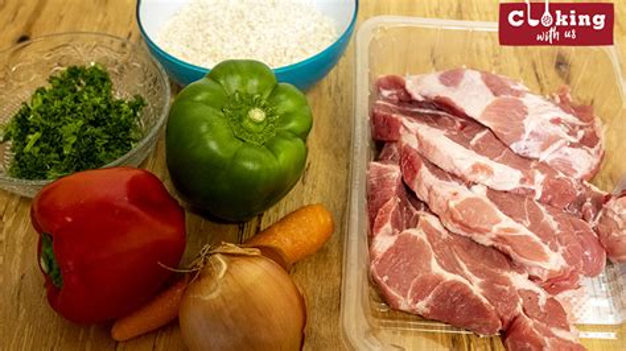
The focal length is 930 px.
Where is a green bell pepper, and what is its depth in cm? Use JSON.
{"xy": [237, 140], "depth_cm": 56.3}
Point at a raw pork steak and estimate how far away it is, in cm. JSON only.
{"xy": [506, 223], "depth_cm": 59.9}
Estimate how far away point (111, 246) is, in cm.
53.2
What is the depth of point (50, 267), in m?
0.537
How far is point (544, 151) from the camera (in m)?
0.644
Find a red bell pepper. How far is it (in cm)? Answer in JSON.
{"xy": [106, 240], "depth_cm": 53.1}
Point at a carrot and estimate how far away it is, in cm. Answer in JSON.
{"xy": [270, 242], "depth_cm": 58.6}
